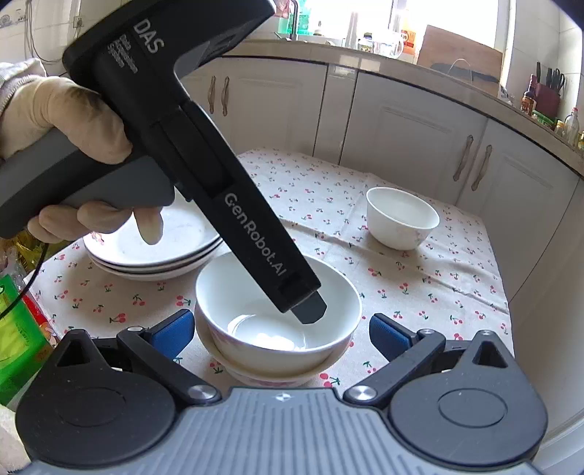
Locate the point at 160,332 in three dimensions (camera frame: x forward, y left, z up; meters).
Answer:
(0.097, 0.049, -0.033)

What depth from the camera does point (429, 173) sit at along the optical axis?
2.204ft

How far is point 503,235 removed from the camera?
62.9 centimetres

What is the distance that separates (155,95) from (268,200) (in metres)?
0.352

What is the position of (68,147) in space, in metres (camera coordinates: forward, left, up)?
(0.087, 0.096, 0.046)

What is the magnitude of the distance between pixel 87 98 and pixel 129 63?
0.085 feet

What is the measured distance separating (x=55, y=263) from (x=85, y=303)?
0.100 meters

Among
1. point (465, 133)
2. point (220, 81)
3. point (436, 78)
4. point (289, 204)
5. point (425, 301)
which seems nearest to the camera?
point (425, 301)

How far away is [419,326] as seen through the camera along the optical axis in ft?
0.818

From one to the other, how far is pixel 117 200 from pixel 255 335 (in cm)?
11.4

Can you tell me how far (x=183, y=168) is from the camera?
79 mm

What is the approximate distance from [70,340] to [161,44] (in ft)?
0.342

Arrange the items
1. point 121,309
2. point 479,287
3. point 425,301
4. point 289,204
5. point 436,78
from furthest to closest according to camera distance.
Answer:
point 436,78
point 289,204
point 479,287
point 425,301
point 121,309

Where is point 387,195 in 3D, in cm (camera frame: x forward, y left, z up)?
(38.7, -15.8, 8.3)

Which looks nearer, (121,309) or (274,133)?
(121,309)

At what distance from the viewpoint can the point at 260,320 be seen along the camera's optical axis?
17.7 centimetres

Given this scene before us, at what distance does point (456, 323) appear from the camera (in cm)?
25.2

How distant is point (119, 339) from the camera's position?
0.080 metres

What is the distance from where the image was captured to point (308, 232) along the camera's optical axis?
0.356 metres

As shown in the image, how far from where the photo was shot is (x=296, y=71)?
26.57 inches

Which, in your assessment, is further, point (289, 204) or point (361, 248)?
point (289, 204)

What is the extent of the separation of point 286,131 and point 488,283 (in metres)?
0.706

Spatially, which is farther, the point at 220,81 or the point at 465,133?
the point at 220,81
